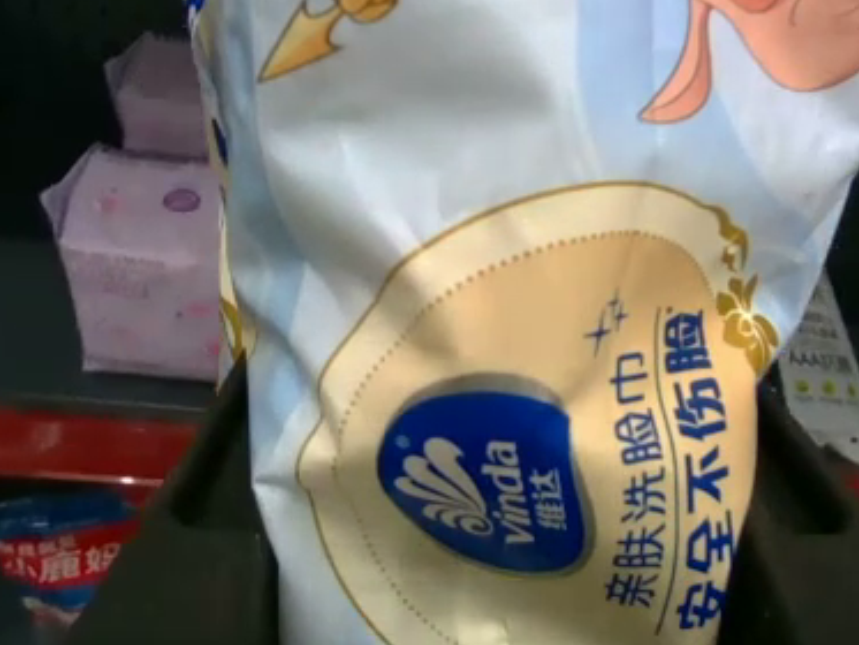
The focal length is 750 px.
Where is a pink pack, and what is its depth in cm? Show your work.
Location: (132, 206)
Endpoints: (129, 154), (133, 371)
Apparent size = √((133 - 129)² + (371 - 154)²) = 217 px
Physical size ≈ 11.8 cm
Depth = focal length × physical size / apparent size = 750 × 11.8 / 217 = 40.8 cm
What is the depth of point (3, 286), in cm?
46.9
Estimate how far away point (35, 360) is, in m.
0.436
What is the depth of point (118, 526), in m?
0.673
